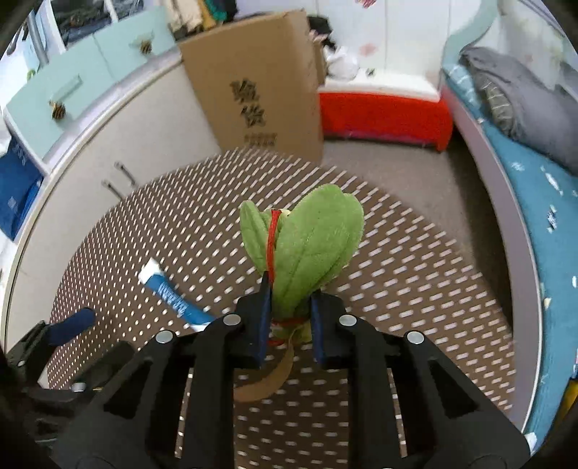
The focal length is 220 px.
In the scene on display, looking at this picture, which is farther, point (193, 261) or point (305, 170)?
point (305, 170)

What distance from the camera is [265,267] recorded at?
106mm

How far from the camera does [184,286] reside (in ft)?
0.54

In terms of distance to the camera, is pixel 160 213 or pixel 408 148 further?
pixel 408 148

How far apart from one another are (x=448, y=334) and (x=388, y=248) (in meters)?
0.08

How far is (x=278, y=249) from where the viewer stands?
0.10m

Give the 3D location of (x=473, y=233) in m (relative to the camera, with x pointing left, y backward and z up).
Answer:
(-0.876, -0.811, -0.052)

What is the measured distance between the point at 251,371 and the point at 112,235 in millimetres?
238

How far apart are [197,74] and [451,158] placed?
1427 mm

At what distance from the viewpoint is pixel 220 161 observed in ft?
0.80

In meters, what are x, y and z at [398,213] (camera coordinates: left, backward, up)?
(-0.088, -0.168, 0.007)

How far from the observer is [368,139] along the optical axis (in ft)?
4.14

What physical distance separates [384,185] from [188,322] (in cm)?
109.3

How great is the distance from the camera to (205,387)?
0.05m

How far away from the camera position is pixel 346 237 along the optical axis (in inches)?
3.73

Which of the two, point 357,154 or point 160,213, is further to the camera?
point 357,154

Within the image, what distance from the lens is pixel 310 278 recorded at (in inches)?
3.74

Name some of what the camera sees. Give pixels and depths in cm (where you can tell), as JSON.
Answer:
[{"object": "blue sheet", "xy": [541, 187]}, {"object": "red bench", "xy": [382, 112], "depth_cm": 100.0}, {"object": "cardboard box", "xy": [260, 87], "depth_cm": 70.1}, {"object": "brown strip", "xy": [269, 378], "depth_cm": 11.6}, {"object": "tube", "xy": [173, 292], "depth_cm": 14.5}, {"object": "green leafy plush toy", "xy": [311, 245], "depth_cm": 9.4}]
